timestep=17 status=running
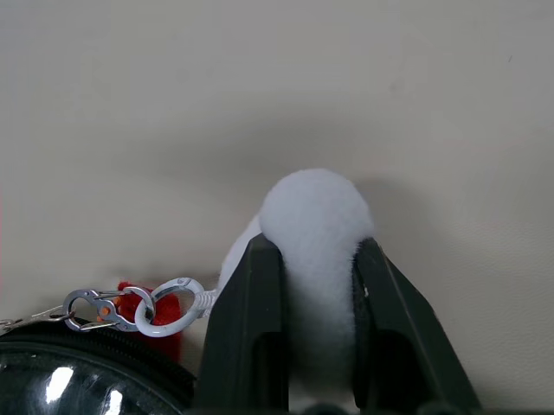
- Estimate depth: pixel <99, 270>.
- approximately 13 cm
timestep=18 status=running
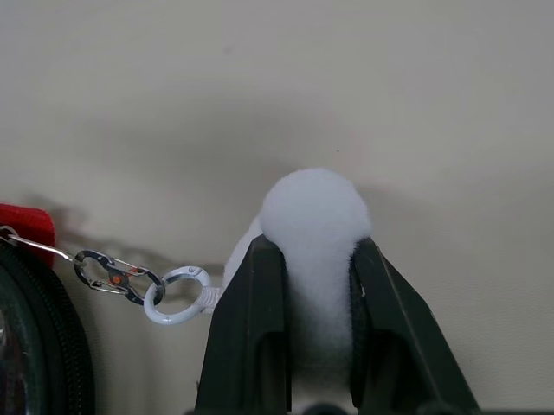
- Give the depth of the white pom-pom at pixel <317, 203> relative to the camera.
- approximately 8 cm
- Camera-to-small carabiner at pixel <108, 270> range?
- approximately 12 cm
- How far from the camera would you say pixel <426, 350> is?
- approximately 6 cm
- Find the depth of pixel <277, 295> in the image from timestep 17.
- approximately 6 cm
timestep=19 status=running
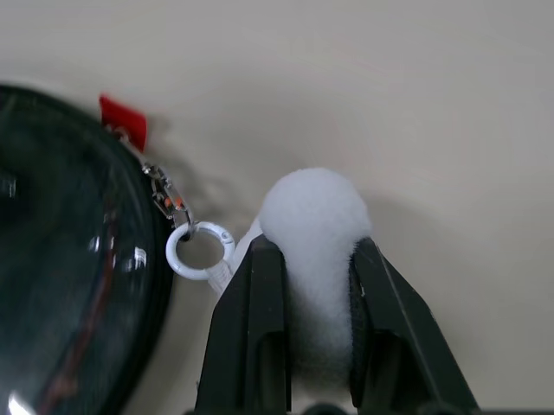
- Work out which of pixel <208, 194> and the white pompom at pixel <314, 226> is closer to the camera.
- the white pompom at pixel <314, 226>
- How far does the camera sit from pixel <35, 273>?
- approximately 12 cm
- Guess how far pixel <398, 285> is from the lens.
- approximately 7 cm
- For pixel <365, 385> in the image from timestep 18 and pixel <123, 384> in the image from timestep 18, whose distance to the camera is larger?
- pixel <123, 384> in the image from timestep 18
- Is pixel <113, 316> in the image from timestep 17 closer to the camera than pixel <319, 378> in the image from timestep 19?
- no
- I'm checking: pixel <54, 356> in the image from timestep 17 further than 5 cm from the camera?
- yes
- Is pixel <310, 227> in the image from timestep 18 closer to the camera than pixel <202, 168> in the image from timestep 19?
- yes
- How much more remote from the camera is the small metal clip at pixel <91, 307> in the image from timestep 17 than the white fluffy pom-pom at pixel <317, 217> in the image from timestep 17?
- approximately 5 cm
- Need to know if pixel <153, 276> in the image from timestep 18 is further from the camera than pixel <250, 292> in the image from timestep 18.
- yes
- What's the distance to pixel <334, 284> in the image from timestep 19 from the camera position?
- approximately 7 cm
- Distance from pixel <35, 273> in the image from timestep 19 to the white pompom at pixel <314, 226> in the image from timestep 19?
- approximately 11 cm
